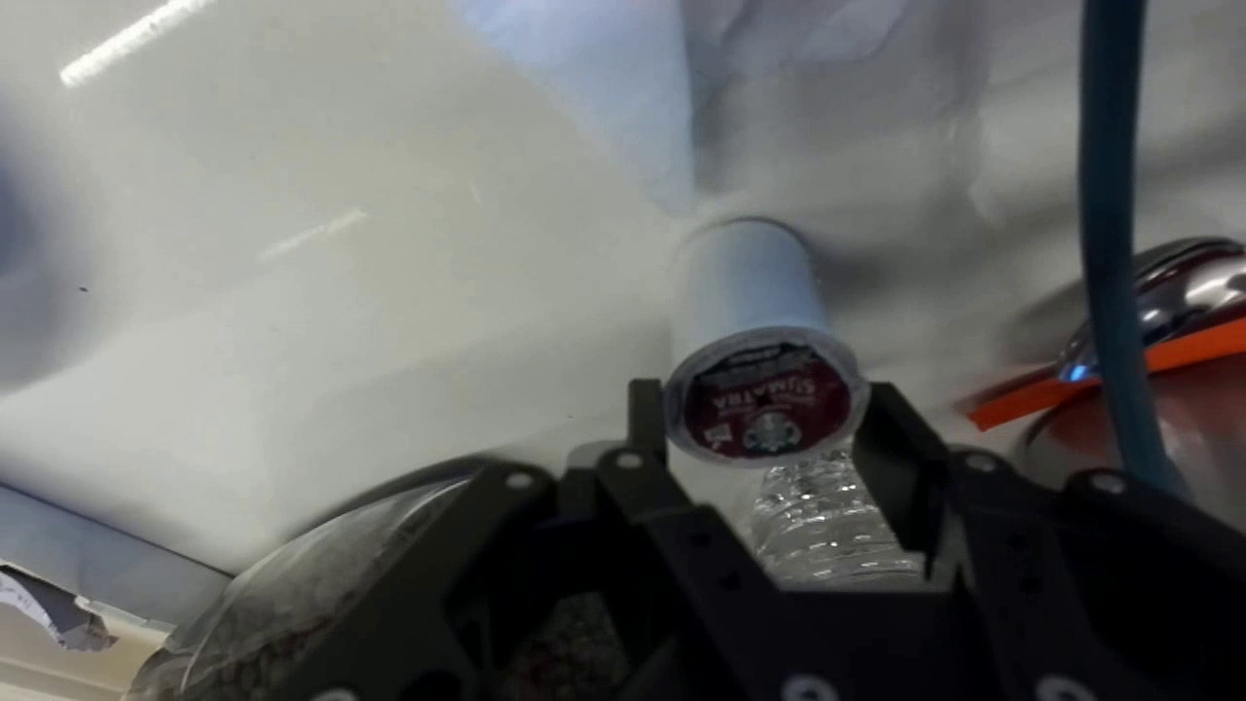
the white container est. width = 3.9 centimetres
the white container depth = 16.5 centimetres
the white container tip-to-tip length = 6.3 centimetres
